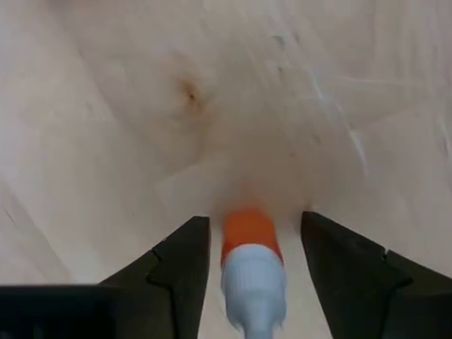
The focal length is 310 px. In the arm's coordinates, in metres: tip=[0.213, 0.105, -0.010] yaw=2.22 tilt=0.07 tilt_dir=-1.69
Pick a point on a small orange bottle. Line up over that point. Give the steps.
Small orange bottle: pixel (249, 247)
Where the gripper would land: (260, 222)
Gap right in the image ≈ -0.005 m
Gap up in the image ≈ 0.004 m
Image right, in the arm's axes = (cos(yaw), sin(yaw)) = (cos(2.22), sin(2.22)) = (-0.605, 0.797)
Image up, in the arm's axes = (-sin(yaw), cos(yaw)) = (-0.797, -0.605)
Move = gap right * image right + gap up * image up = -0.005 * (-0.605, 0.797) + 0.004 * (-0.797, -0.605) = (0.000, -0.006) m
Goal = tip + move = (0.213, 0.105) + (0.000, -0.006) = (0.213, 0.099) m
Distance to move = sqrt(0.000^2 + (-0.006)^2) = 0.006 m
Already lined up (within 0.02 m)? 0.006 < 0.02, so yes
